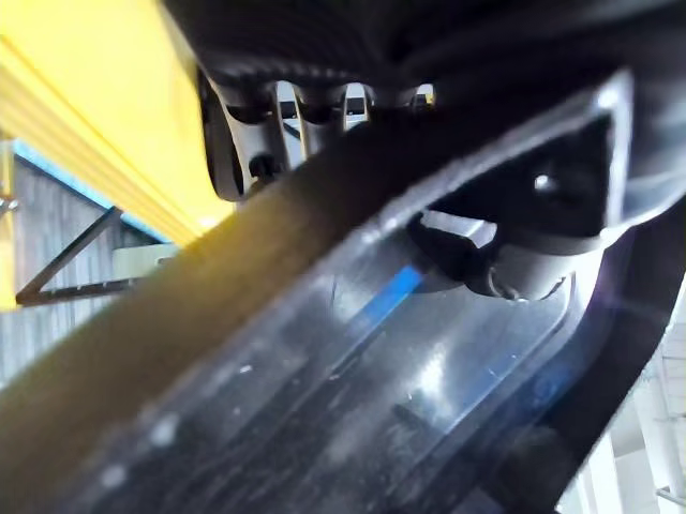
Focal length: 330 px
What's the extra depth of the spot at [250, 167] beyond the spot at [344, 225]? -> 52 millimetres.
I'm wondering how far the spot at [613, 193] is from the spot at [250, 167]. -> 105 millimetres.
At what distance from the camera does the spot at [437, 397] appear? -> 162 millimetres.
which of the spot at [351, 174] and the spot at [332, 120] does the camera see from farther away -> The spot at [332, 120].
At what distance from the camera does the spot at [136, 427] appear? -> 51 millimetres.
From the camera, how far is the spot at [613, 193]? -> 63 millimetres.
